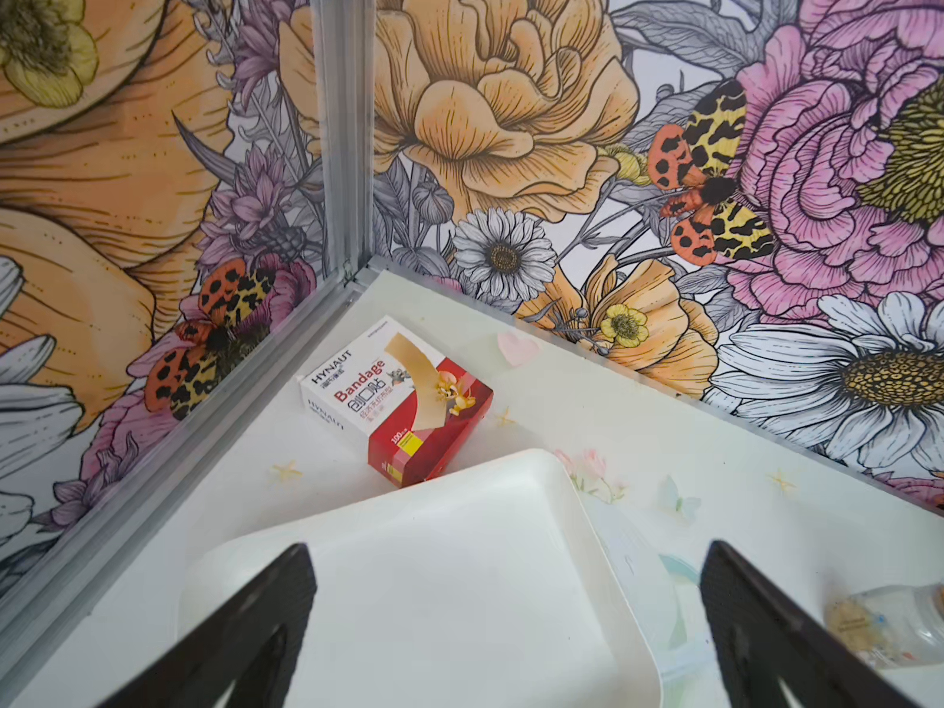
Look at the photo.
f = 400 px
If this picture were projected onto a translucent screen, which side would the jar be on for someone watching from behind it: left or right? left
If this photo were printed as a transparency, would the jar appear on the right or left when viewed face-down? left
